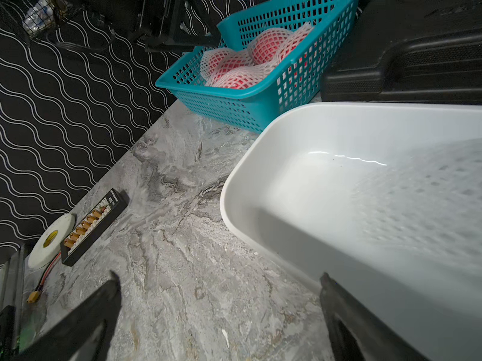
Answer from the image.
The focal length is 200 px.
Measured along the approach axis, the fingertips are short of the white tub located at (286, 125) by 18.0 cm.
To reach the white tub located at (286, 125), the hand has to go right.
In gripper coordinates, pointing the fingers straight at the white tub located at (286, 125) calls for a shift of 7.4 cm to the right and 3.1 cm up.
